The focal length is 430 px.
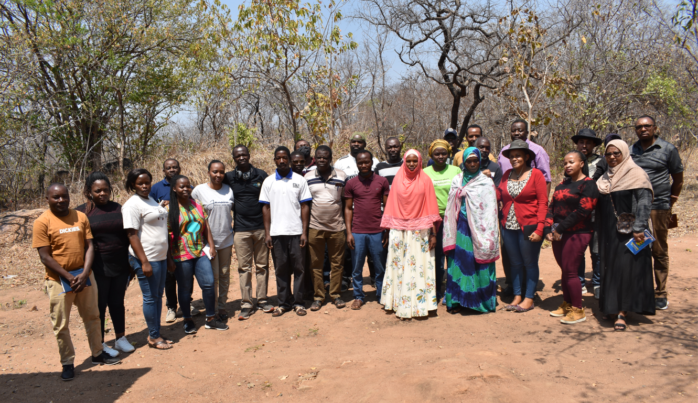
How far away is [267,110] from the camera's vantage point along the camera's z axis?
73.4ft

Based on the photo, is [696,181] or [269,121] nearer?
[696,181]

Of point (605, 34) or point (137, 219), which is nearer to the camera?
point (137, 219)

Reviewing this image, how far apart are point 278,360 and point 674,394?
311 centimetres

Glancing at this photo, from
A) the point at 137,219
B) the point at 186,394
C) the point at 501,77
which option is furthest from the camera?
the point at 501,77

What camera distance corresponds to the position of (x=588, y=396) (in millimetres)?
2949

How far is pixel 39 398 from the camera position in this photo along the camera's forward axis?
3525mm

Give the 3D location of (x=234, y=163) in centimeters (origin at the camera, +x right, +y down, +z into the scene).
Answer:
(-278, -92, 1043)

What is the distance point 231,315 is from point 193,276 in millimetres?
854

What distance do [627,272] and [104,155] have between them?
12.6 meters

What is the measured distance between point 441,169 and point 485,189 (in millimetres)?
637

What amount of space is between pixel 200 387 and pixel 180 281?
138 cm

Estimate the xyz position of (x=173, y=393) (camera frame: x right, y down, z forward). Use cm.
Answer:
(-143, 157, 349)

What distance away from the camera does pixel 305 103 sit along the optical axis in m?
18.5

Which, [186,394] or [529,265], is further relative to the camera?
[529,265]

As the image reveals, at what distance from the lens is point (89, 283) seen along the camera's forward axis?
12.7ft

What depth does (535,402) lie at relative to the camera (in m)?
2.88

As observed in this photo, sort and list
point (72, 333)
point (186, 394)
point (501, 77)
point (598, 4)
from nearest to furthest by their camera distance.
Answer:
point (186, 394), point (72, 333), point (598, 4), point (501, 77)

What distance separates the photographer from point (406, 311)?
189 inches

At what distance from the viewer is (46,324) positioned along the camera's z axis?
5602mm

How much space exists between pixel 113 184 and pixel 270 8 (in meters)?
5.88

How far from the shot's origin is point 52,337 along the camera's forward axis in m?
5.15

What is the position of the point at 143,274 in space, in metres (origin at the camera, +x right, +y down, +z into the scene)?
(-2.03, 0.72, 4.24)
